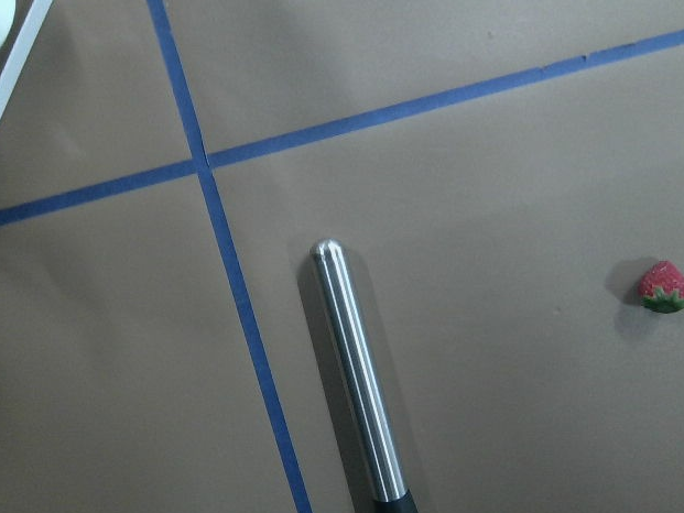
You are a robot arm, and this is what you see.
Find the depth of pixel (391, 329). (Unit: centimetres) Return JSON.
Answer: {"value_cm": 34.7}
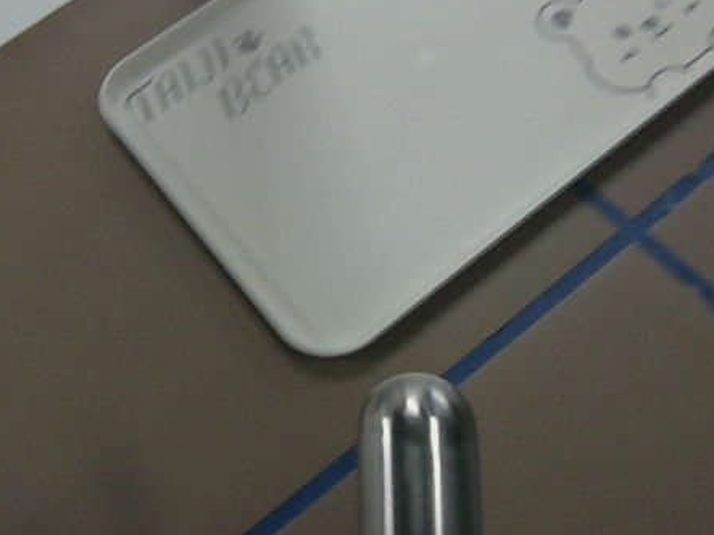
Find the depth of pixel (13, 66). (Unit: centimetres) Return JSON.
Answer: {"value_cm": 55.8}
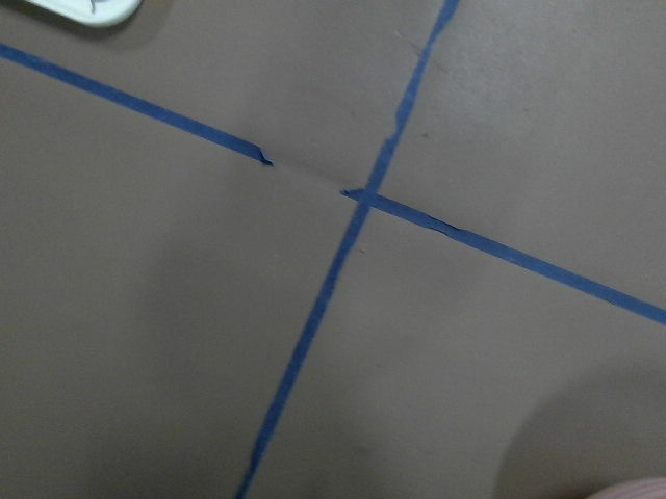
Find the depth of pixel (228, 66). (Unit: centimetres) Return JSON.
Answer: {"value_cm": 34.9}
